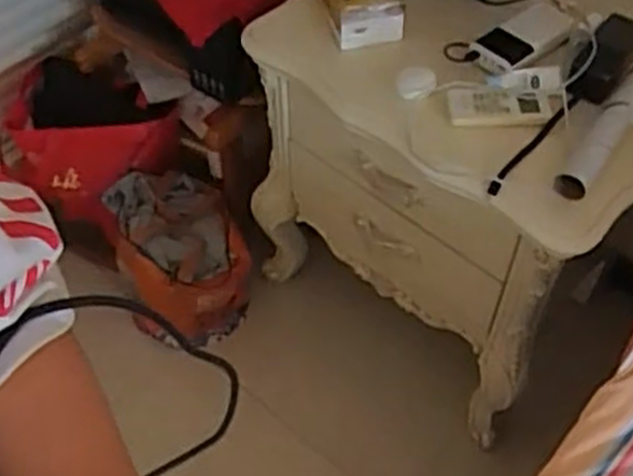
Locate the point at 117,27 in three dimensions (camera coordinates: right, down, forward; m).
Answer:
(-0.351, -0.372, 1.469)

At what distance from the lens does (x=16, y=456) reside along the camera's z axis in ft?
1.06

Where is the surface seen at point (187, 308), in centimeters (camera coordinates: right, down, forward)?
(-22.7, 12.5, 146.2)

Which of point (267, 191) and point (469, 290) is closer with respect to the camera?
point (469, 290)

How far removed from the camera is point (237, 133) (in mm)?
1413

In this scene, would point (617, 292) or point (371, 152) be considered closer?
point (371, 152)

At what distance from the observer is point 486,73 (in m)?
1.10

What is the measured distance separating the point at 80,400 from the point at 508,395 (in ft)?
3.28

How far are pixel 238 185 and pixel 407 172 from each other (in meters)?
0.47

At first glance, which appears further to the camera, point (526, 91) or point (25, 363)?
point (526, 91)

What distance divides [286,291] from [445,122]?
64.9 centimetres

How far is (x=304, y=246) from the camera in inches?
61.92

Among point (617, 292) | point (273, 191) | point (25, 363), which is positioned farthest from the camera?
point (617, 292)

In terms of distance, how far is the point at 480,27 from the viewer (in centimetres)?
115.3

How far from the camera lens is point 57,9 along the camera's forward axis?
4.934 feet

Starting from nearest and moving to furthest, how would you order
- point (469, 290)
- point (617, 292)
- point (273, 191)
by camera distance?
point (469, 290), point (273, 191), point (617, 292)

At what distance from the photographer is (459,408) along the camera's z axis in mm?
1459

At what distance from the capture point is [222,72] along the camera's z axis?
127.4cm

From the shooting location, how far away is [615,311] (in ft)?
5.33

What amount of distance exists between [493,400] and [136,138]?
0.76 meters

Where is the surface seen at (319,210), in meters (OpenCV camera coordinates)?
(0.005, -0.045, 1.346)

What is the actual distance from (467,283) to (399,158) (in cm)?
21.6

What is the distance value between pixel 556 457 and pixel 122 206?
0.89 metres
